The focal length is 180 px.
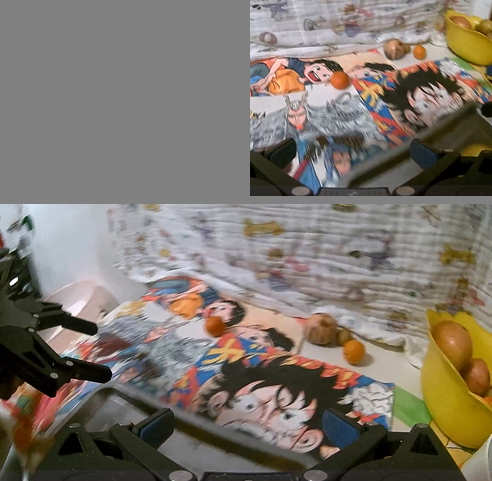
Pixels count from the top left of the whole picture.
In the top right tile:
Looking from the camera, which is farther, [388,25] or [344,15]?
[388,25]

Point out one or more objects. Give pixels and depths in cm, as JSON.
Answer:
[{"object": "grey metal tray", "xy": [459, 129], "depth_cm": 26.6}, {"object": "brown striped fruit", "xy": [395, 48], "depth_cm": 38.7}, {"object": "small orange", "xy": [340, 80], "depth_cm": 30.5}, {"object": "bright cartoon-print mat", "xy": [327, 112], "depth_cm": 27.3}, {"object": "yellow bowl", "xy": [472, 45], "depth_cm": 38.0}]

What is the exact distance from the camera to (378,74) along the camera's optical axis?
1.168 feet

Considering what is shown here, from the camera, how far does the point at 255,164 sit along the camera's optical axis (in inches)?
2.79

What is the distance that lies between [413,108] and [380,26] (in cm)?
22.1

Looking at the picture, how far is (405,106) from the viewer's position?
0.30m

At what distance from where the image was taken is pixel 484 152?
0.292 feet

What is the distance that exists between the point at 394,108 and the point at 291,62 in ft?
0.74

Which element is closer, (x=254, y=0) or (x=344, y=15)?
(x=254, y=0)

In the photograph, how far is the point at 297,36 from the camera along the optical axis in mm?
326

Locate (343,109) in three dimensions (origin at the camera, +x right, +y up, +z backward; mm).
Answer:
(-43, -19, -280)

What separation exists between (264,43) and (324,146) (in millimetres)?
255

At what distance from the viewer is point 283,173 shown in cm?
6.8

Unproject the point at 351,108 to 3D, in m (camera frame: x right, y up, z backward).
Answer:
(-0.030, -0.017, -0.283)

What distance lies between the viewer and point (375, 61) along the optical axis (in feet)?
1.30

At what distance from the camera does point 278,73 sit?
31.5cm

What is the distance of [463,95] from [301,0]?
36.8 centimetres

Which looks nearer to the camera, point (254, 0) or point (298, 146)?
point (298, 146)
